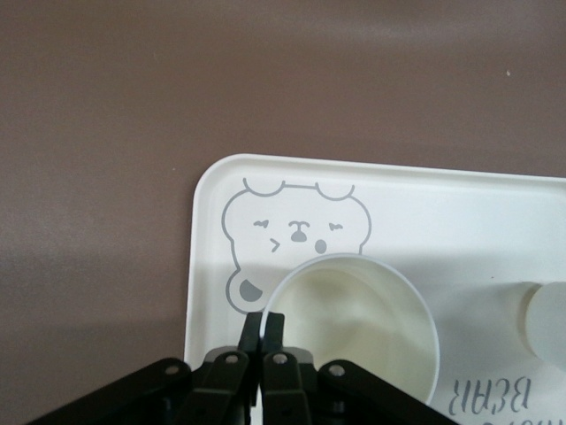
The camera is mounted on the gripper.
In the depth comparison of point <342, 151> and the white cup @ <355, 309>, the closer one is the white cup @ <355, 309>.
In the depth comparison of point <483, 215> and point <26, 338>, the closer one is point <26, 338>.
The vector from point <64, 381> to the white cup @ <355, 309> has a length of 180mm.
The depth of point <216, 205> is 226mm.
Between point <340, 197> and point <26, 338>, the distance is 215mm.
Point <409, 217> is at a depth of 247mm.
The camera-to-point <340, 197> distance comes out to 240mm.
